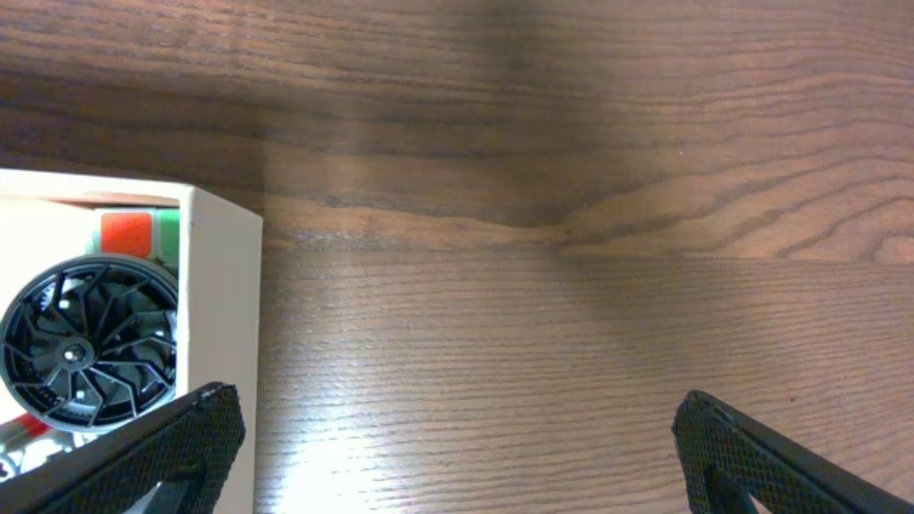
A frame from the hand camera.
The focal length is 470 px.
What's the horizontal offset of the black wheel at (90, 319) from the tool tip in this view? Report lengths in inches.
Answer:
4.1 inches left
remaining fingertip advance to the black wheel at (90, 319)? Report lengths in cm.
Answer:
3.9 centimeters
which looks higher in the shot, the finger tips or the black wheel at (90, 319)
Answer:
the black wheel at (90, 319)
